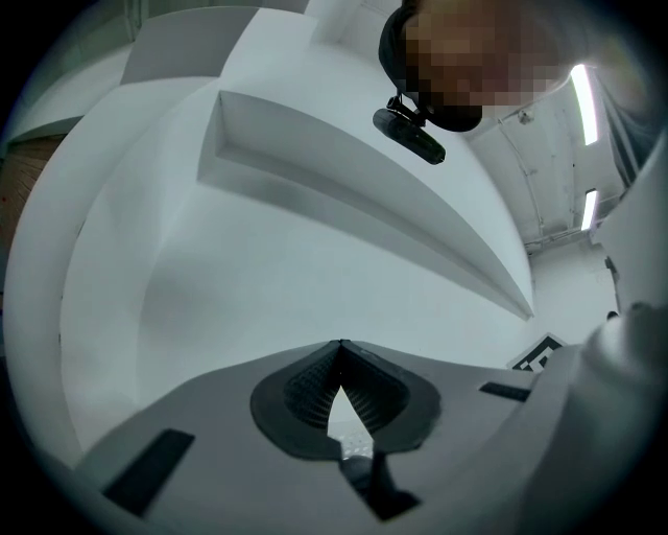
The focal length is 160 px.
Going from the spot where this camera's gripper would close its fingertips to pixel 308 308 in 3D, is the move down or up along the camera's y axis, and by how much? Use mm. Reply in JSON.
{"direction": "down", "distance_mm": 40}

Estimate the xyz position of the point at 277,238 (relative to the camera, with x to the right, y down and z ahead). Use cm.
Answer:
(-13.5, -6.4, 34.3)

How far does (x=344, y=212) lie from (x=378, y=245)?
5.44 inches

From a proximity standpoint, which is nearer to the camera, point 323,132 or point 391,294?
point 323,132

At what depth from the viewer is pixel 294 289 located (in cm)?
33.8

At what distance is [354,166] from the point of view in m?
0.365

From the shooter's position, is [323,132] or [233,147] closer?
[323,132]

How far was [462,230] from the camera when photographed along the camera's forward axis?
48.3cm

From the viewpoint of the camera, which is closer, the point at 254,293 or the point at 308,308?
the point at 254,293

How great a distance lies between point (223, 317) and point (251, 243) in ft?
0.531

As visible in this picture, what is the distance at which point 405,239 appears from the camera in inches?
20.42

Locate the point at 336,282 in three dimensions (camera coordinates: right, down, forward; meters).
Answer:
(0.001, 0.039, 0.383)

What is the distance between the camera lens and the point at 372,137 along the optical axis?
29.7 centimetres

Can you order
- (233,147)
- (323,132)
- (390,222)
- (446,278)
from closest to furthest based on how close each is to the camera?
(323,132) → (233,147) → (390,222) → (446,278)

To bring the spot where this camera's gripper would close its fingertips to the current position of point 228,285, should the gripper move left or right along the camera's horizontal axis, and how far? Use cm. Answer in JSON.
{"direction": "left", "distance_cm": 22.7}

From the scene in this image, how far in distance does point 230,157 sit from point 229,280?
328 mm

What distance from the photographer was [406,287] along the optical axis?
0.479 metres

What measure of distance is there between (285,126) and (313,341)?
0.490 meters

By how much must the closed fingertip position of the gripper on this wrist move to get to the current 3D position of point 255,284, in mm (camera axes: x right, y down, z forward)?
(-176, -16, 195)

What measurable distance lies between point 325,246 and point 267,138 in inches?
12.36

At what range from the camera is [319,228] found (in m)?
0.392

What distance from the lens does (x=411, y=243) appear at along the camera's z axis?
53.0 centimetres

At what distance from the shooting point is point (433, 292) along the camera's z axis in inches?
21.14

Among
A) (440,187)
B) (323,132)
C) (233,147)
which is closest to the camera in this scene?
(323,132)

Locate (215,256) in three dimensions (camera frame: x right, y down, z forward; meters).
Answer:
(-0.250, -0.021, 0.280)

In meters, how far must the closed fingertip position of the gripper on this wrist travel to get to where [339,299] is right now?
0.269

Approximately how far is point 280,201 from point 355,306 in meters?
0.325
